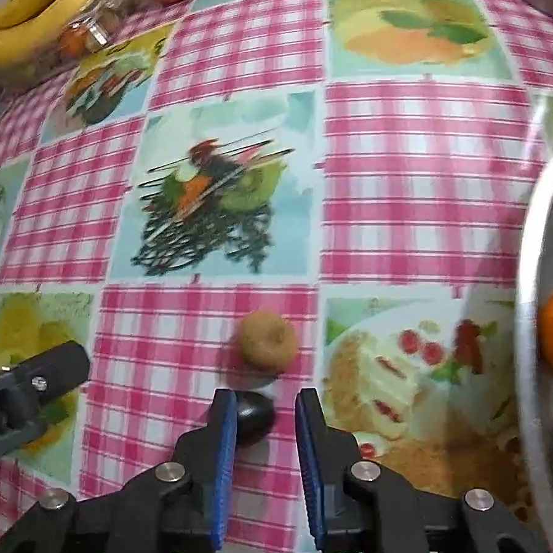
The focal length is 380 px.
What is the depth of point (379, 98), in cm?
17.9
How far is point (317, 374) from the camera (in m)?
0.158
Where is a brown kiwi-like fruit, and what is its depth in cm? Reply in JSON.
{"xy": [267, 340], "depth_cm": 14.5}
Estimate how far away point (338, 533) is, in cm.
6.4
